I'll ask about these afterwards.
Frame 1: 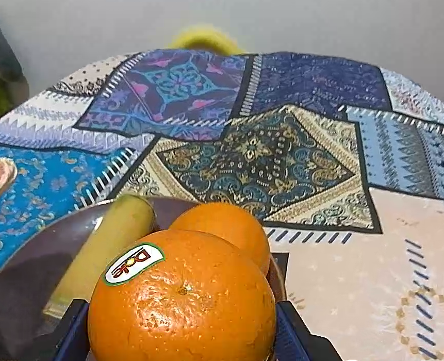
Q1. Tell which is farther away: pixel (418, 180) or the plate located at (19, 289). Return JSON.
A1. {"estimate": "pixel (418, 180)"}

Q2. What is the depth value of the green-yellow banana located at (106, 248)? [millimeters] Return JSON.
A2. {"estimate_mm": 180}

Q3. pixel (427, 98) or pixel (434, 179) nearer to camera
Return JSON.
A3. {"estimate": "pixel (434, 179)"}

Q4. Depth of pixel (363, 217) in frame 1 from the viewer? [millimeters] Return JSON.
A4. {"estimate_mm": 247}

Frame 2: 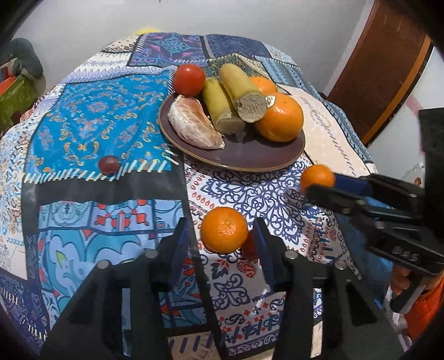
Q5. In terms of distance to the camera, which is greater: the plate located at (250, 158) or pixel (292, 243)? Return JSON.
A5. {"estimate": "plate located at (250, 158)"}

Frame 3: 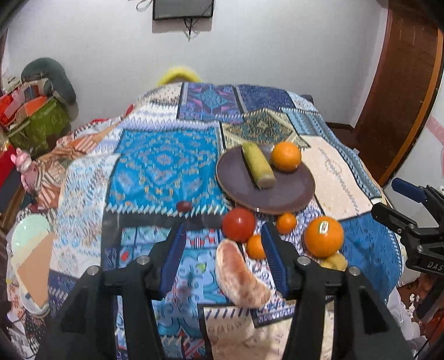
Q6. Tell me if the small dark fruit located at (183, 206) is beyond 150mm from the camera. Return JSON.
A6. {"estimate": true}

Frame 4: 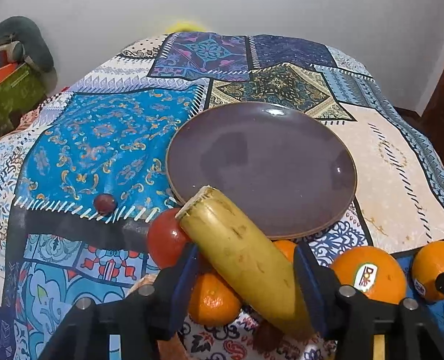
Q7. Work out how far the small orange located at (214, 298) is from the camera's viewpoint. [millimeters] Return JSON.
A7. {"estimate_mm": 123}

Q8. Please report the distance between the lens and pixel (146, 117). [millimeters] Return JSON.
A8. {"estimate_mm": 291}

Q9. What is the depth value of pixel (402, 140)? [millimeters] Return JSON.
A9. {"estimate_mm": 275}

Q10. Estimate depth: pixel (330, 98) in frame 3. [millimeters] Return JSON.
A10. {"estimate_mm": 1525}

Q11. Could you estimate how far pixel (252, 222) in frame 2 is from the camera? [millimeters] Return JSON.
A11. {"estimate_mm": 153}

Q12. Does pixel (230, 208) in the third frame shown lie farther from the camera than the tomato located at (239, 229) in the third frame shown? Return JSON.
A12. {"estimate": true}

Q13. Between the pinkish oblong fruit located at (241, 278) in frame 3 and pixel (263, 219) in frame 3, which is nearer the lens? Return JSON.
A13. {"estimate": "pinkish oblong fruit located at (241, 278) in frame 3"}

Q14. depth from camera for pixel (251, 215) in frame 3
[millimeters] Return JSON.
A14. {"estimate_mm": 248}

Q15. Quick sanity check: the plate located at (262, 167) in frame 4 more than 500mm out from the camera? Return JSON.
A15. {"estimate": false}

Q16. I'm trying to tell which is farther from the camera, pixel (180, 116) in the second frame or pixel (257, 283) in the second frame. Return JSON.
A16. {"estimate": "pixel (180, 116) in the second frame"}

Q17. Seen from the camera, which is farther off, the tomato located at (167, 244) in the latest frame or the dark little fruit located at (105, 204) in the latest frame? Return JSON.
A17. {"estimate": "dark little fruit"}

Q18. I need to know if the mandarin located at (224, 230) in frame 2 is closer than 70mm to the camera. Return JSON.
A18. {"estimate": false}

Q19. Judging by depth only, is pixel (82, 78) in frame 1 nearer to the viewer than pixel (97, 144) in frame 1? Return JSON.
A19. {"estimate": false}

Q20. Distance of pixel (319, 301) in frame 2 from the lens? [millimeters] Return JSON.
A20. {"estimate_mm": 112}

